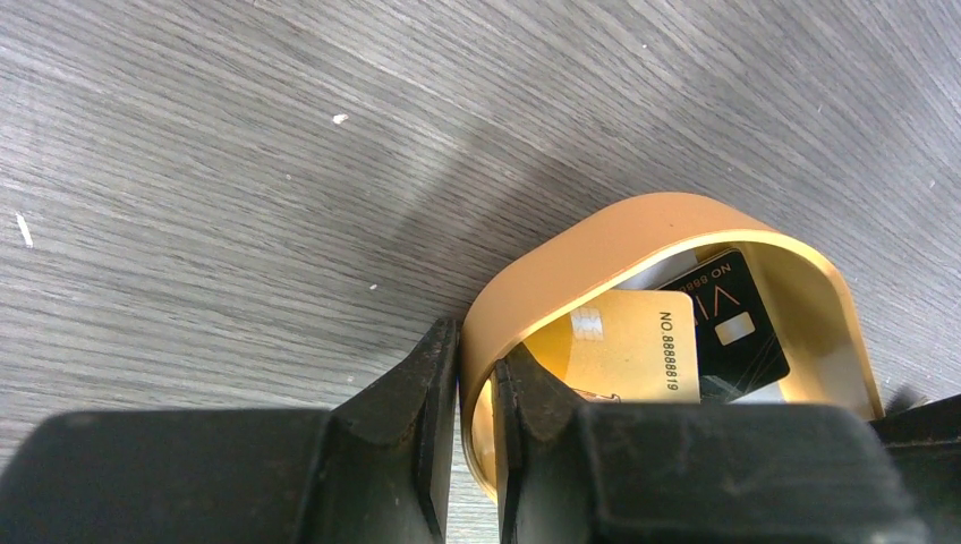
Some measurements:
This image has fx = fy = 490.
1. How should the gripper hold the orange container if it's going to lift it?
Pinch its thin side wall firmly but gently, and keep it level so that nothing inside slides out.
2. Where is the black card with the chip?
It is inside the orange container, next to the gold card and partly behind it.
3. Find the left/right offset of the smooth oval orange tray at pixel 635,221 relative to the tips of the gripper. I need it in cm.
4 cm right to line up with the smooth oval orange tray at pixel 635,221.
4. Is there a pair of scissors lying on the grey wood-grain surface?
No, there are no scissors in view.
